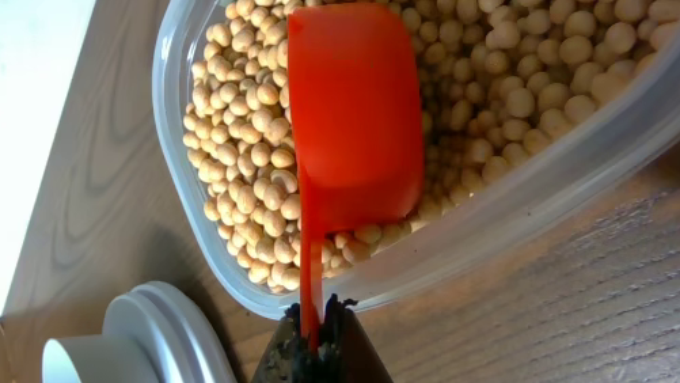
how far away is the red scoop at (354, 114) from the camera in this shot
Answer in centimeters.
10.3 cm

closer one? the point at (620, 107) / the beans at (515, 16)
the point at (620, 107)

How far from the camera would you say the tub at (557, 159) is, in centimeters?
8.1 cm

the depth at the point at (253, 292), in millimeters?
140 mm

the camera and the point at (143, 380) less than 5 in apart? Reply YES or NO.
NO

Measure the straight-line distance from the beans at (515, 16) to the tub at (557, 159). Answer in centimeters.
5.7 cm

